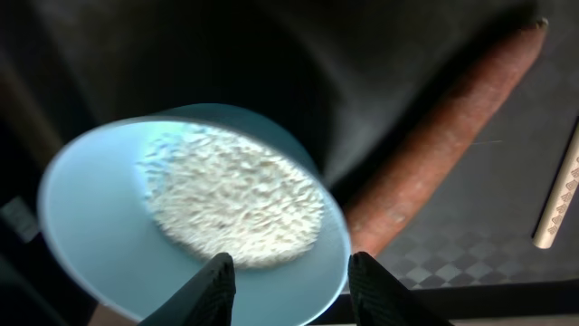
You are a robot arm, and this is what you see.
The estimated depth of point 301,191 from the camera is 5.3 in.
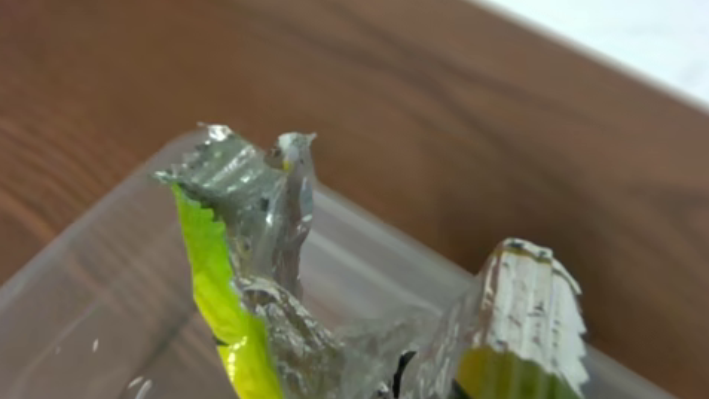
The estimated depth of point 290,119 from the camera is 13.2 in.
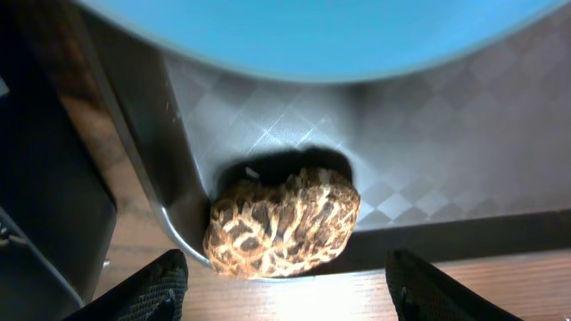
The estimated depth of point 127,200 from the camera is 4.8 in.
